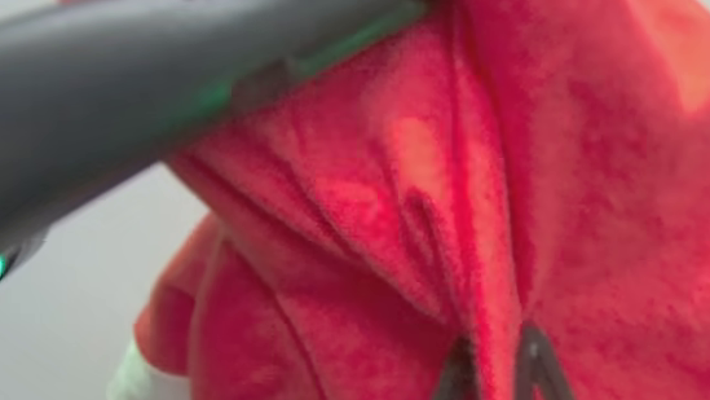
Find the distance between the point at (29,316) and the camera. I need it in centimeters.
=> Its depth is about 47.3 cm.
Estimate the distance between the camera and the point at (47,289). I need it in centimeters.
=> It's about 47.5 cm away.
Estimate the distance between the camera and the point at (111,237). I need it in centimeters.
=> Estimated at 48.7 cm.
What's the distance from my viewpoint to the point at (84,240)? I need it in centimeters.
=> Maybe 48.1 cm.
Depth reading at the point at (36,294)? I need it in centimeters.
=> 47.4 cm, roughly.
